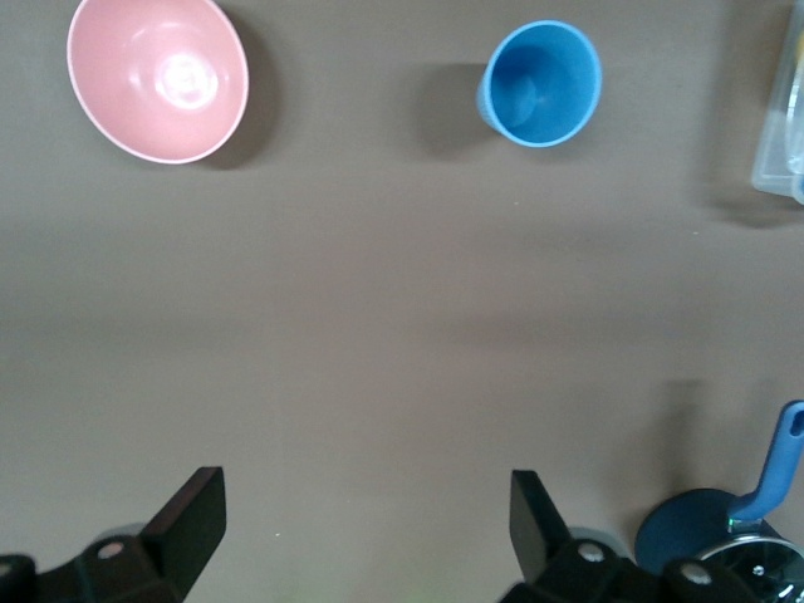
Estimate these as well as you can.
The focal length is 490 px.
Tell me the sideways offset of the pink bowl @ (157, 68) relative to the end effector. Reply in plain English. Measured left/right from the fingertips, the pink bowl sits 0.200m left.
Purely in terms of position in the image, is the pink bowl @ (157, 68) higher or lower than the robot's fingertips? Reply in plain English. In the image, the pink bowl @ (157, 68) appears higher than the robot's fingertips.
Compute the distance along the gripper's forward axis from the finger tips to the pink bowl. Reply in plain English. The forward distance from the fingertips along the approach axis to the pink bowl is 0.282m.
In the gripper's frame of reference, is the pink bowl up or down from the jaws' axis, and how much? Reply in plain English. In the gripper's frame, the pink bowl sits relative to its pointing line, up or down, at 0.232m up.
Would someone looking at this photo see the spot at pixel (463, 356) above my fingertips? Yes.
